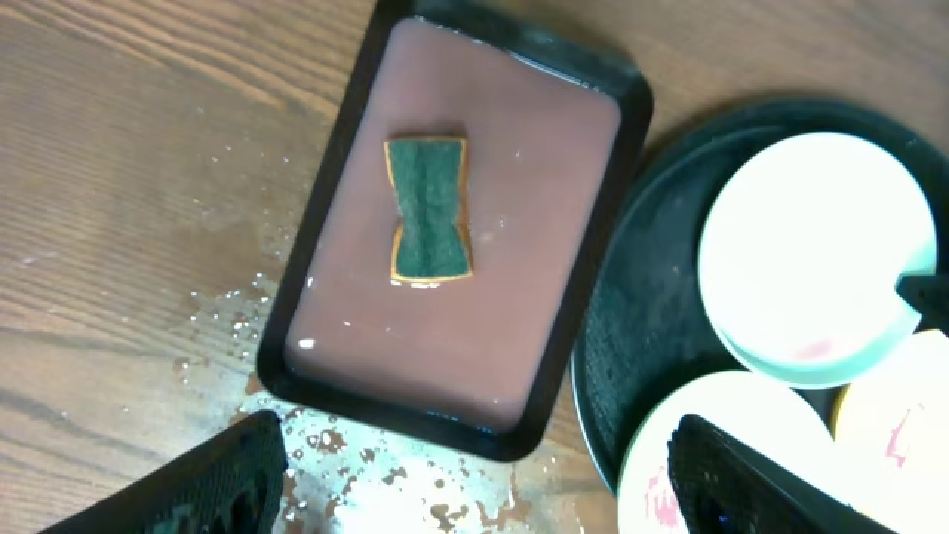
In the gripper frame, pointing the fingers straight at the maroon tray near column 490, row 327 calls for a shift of 0.9 cm right and 11.5 cm down.
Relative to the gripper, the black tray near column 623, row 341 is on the right.
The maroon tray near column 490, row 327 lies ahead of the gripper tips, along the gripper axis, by 21.7 cm.
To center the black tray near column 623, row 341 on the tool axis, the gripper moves 10.7 cm right and 13.2 cm down.
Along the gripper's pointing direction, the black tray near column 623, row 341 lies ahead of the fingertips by 22.4 cm.
